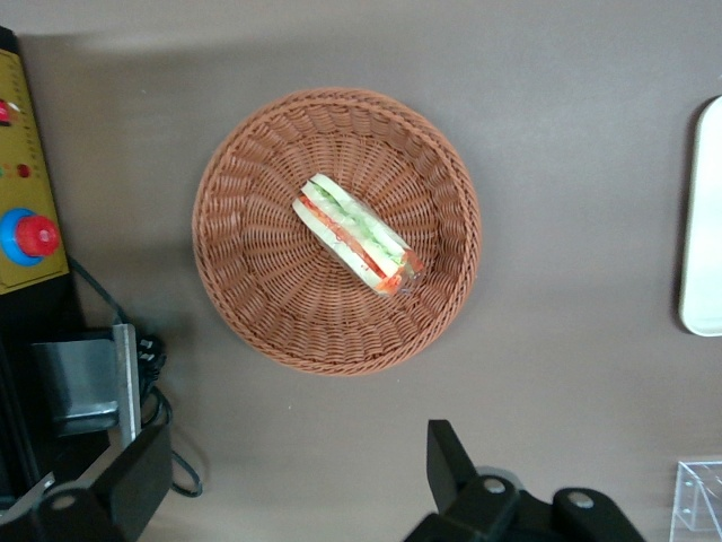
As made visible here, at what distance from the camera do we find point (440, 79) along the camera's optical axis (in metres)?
0.46

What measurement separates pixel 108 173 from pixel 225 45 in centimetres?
19.2

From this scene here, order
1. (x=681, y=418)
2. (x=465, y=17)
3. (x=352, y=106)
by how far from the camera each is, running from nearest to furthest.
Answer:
1. (x=352, y=106)
2. (x=465, y=17)
3. (x=681, y=418)

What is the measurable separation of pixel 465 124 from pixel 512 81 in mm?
63

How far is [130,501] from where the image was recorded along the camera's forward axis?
115mm

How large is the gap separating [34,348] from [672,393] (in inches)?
28.54

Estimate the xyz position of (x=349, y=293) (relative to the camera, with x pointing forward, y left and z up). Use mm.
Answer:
(500, 17, -18)

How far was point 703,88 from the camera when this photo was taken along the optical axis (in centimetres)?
45.0

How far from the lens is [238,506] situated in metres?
0.59

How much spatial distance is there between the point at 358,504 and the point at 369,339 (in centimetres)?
25.0

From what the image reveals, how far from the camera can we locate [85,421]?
483 mm

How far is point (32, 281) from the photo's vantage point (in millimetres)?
449

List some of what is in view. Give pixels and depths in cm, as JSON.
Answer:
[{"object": "basket", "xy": [261, 261], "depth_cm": 49.4}, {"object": "sandwich", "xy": [360, 235], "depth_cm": 39.0}]

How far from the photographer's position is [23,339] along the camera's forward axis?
1.435 feet

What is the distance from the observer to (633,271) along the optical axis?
0.50 metres

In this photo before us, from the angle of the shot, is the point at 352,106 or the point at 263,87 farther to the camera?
the point at 263,87

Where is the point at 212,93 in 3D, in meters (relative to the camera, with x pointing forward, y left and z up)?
(0.465, 0.162, 0.196)

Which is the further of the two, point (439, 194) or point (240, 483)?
point (240, 483)
